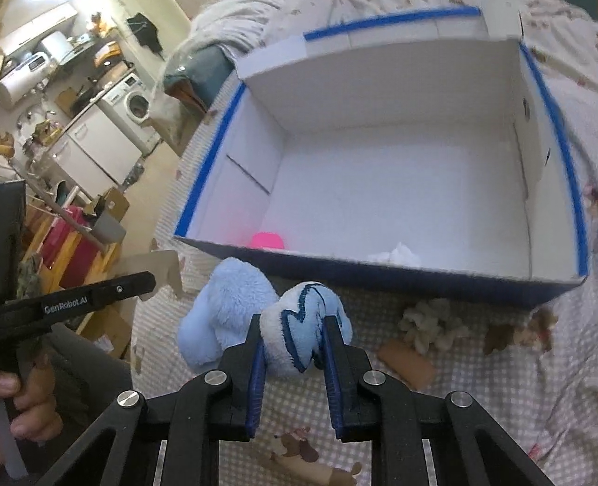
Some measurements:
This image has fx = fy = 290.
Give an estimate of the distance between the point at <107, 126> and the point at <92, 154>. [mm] 340 millimeters.
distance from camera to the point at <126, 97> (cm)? 228.0 centimeters.
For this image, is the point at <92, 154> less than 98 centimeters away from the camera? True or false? False.
